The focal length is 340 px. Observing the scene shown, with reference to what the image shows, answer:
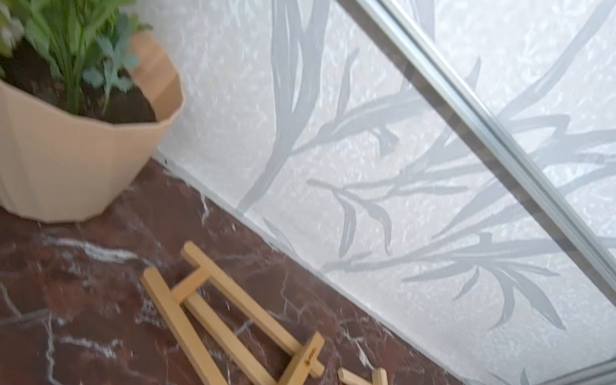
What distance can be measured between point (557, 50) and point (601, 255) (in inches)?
12.79

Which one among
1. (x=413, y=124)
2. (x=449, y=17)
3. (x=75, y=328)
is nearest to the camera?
(x=75, y=328)

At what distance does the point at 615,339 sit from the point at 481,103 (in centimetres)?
61.6

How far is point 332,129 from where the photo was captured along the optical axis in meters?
0.545

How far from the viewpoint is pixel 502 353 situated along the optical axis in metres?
0.741

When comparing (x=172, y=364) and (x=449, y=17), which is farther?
(x=449, y=17)

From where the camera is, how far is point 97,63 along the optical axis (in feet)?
1.317

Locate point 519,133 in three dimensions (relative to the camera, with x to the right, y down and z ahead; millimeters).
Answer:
(311, -78, 497)

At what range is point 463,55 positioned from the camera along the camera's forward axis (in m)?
0.462

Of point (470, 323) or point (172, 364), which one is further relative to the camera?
point (470, 323)

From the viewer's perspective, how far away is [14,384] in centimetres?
30.6

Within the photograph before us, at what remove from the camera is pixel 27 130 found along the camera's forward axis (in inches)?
11.86

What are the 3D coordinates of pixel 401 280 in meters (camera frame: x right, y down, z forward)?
(0.194, 0.173, 0.681)

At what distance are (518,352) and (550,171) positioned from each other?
17.68 inches

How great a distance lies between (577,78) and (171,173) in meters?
0.606

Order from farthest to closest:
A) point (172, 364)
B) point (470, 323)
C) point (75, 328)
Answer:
point (470, 323)
point (172, 364)
point (75, 328)

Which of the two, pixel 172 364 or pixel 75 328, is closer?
pixel 75 328

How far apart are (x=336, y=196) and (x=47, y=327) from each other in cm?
42.9

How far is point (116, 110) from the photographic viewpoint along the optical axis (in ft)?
1.376

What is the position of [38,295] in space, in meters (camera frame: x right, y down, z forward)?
(-0.286, 0.104, 0.362)

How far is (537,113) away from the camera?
480 mm

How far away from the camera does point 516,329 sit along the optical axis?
0.698 meters

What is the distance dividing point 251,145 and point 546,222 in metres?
0.515
